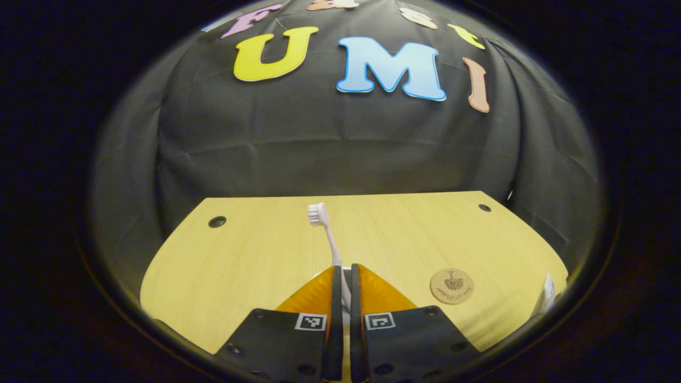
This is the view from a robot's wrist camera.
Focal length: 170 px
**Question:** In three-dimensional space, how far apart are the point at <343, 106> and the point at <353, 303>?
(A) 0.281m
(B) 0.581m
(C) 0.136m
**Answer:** B

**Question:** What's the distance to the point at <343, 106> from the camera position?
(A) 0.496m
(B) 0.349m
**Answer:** A

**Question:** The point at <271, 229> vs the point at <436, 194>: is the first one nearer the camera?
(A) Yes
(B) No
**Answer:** A

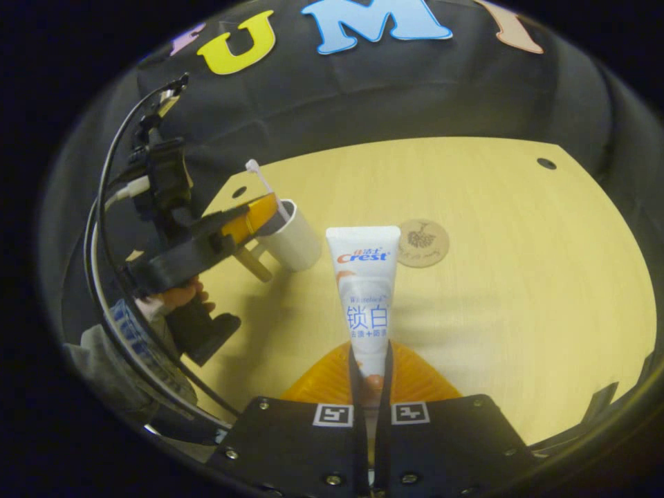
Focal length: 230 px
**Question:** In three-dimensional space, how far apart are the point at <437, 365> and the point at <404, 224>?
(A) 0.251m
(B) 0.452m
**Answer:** A

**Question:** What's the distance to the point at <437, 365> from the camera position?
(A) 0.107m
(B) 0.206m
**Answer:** B

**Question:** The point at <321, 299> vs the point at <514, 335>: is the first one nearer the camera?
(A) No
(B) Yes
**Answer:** A

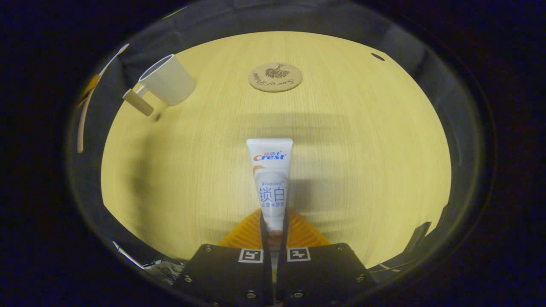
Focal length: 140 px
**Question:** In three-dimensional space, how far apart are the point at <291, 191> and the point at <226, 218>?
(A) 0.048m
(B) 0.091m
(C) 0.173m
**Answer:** B

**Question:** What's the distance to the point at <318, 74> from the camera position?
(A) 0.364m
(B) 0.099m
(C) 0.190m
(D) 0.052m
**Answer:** C

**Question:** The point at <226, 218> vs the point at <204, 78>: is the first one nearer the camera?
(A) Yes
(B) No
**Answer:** A

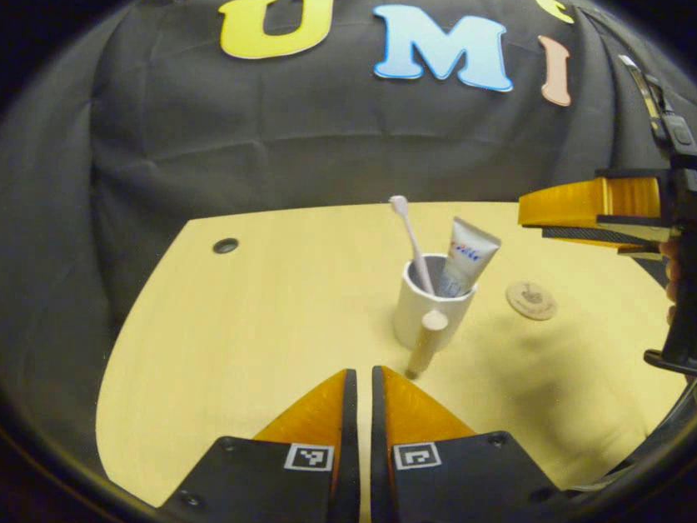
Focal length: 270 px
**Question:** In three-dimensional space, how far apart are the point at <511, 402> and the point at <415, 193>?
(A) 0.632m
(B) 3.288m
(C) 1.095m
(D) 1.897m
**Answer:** A

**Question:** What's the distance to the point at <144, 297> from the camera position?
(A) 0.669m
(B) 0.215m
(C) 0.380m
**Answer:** C

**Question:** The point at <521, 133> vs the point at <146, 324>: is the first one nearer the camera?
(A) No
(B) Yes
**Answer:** A

